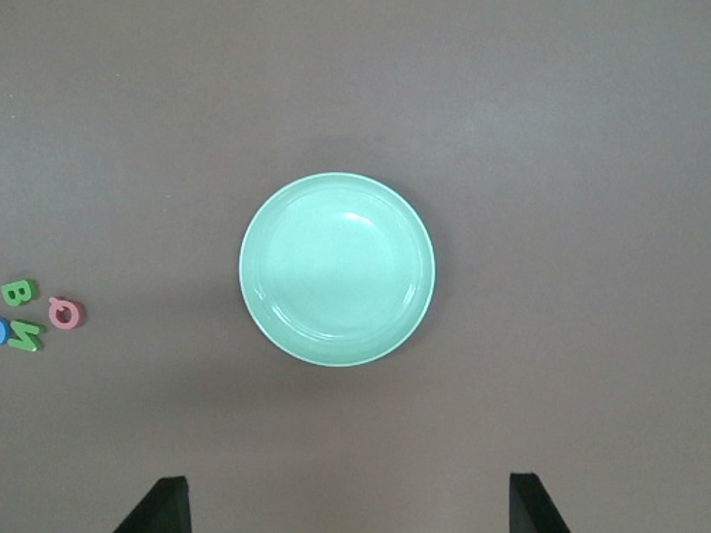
How much distance separates the camera from point [262, 80]? 0.56 meters
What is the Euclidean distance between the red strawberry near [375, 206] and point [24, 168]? I can't answer that: there isn't a red strawberry in the photo.
Locate a green plate with one point. [338, 270]
